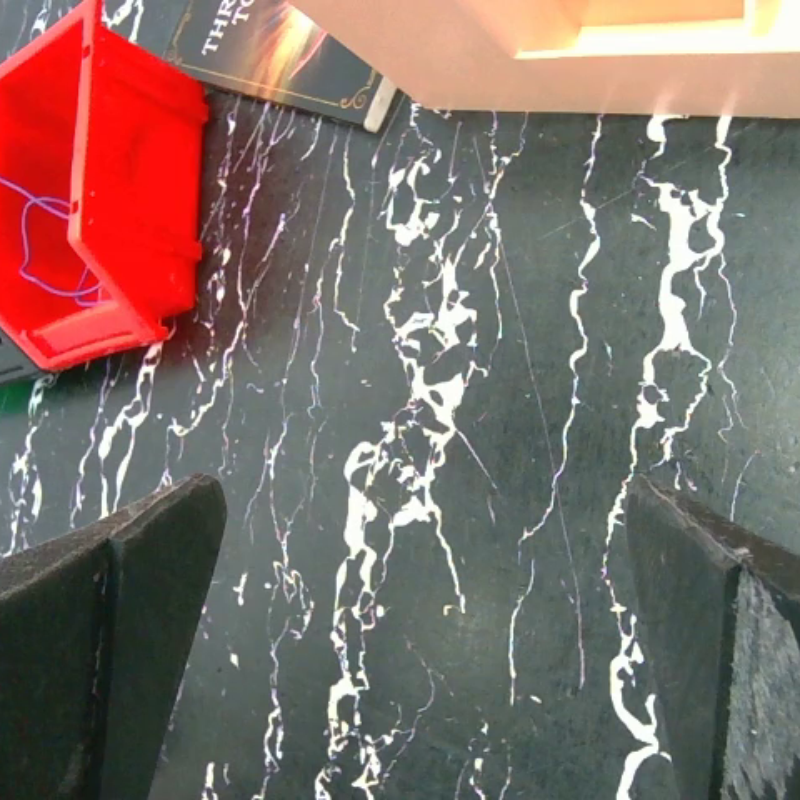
The dark book near column 250, row 49 sits on which side of the fingers, left or right? Confirmed: left.
Is the red bin near column 94, row 117 further left than the gripper is? Yes.
what's the forward distance to the dark book near column 250, row 49 from the fingertips along the gripper's axis Approx. 34.2 centimetres.
With 20 centimetres more along my pointing direction, would I still be short of the red bin near column 94, row 117? Yes.
